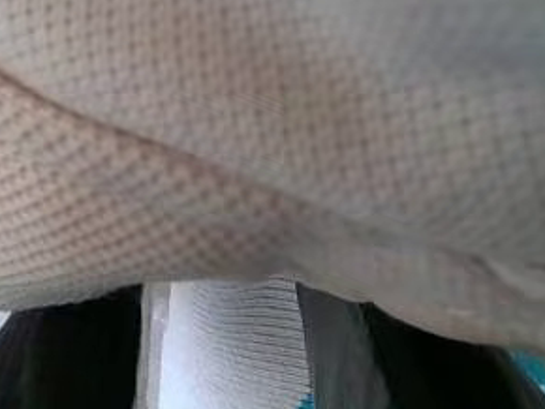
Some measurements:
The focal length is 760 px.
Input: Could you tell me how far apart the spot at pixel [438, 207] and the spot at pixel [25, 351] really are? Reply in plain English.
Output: The straight-line distance between the spot at pixel [438, 207] and the spot at pixel [25, 351] is 36 millimeters.
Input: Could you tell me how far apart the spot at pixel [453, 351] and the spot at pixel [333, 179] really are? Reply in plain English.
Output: The straight-line distance between the spot at pixel [453, 351] and the spot at pixel [333, 179] is 23 millimeters.
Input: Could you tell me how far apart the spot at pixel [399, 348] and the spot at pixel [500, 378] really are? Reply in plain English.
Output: The straight-line distance between the spot at pixel [399, 348] and the spot at pixel [500, 378] is 8 millimeters.
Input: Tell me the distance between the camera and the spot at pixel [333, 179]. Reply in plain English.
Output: The range from the camera to the spot at pixel [333, 179] is 55 millimeters.
